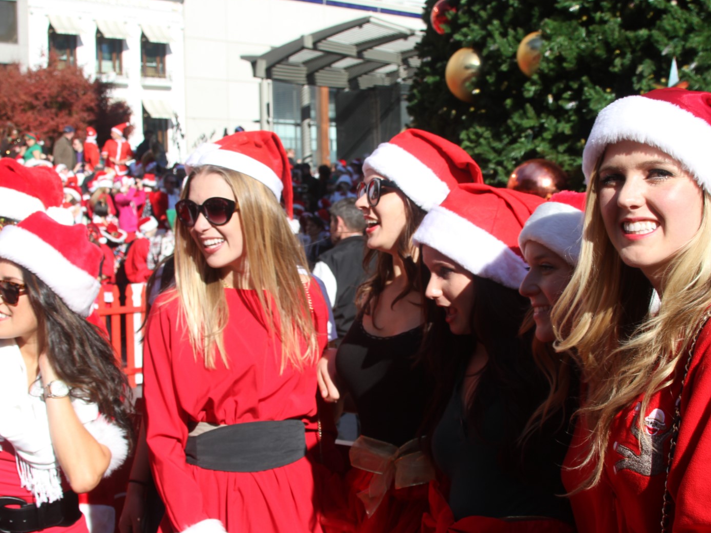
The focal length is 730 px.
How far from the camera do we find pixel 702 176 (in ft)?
5.05

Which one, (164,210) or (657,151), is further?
(164,210)

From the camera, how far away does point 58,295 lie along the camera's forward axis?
8.49ft

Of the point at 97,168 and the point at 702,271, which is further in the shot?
the point at 97,168

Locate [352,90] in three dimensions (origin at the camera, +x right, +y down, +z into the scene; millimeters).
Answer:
(-59, -4666, 19611)

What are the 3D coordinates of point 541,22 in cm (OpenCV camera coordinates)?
(122, -159, 478)

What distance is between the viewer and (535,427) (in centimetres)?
199

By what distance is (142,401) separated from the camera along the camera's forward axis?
334 cm

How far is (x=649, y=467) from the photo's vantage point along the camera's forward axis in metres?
1.51

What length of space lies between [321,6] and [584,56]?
36.5 meters

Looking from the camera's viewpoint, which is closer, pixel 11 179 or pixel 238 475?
pixel 238 475

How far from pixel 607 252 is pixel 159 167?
542 inches

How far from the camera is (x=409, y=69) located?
558 inches

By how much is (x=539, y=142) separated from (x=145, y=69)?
3434cm

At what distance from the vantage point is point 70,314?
8.59 ft

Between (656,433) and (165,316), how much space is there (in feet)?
5.55

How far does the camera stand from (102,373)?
265cm

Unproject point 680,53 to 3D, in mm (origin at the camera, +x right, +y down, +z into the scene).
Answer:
(1794, -1173, 3996)

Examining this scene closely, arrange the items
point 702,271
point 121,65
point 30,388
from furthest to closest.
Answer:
point 121,65 > point 30,388 > point 702,271

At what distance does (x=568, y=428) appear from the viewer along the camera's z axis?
2036mm

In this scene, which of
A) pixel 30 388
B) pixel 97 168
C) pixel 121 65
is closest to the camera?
pixel 30 388

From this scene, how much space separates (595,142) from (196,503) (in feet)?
5.33

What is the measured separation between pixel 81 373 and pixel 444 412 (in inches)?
49.2
